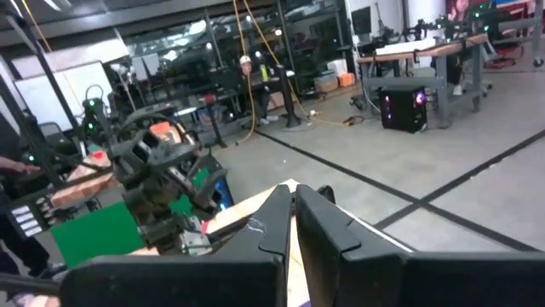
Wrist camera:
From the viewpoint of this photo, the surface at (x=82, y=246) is 55.5 inches away.
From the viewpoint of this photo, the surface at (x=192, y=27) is 176.1 inches away.
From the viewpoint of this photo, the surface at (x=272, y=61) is 182.4 inches away.
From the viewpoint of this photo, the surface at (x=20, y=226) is 56.7 inches away.
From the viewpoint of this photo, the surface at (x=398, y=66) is 136.3 inches away.
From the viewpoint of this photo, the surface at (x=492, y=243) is 59.1 inches away.
